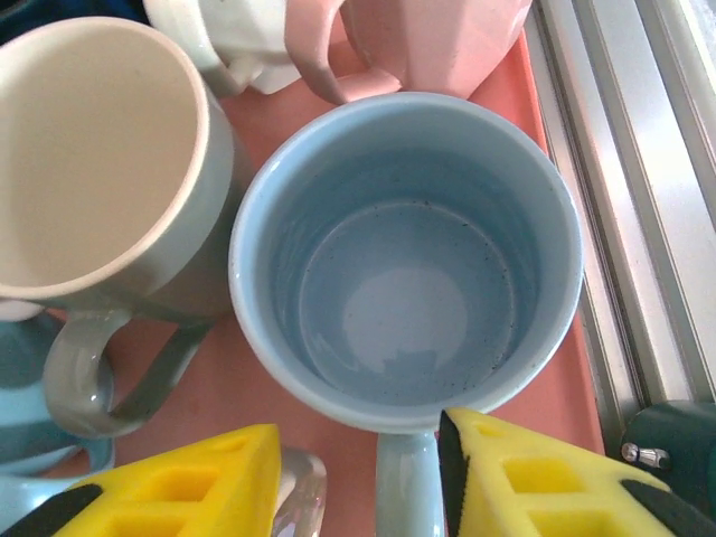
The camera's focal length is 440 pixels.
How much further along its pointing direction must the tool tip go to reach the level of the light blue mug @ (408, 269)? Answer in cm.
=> 8.7 cm forward.
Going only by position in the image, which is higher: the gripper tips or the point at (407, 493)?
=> In the image, the gripper tips appear higher than the point at (407, 493).
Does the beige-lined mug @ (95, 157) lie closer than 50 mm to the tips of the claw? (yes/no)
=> no
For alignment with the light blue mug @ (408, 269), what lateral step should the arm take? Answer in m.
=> From here, 0.020 m right.
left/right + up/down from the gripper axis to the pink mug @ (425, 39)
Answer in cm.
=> Move 2.4 cm right and 7.8 cm up.
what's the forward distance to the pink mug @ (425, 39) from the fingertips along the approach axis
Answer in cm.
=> 11.7 cm along the approach axis.
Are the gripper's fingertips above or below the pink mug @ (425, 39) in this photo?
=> In the photo, the gripper's fingertips are below the pink mug @ (425, 39).
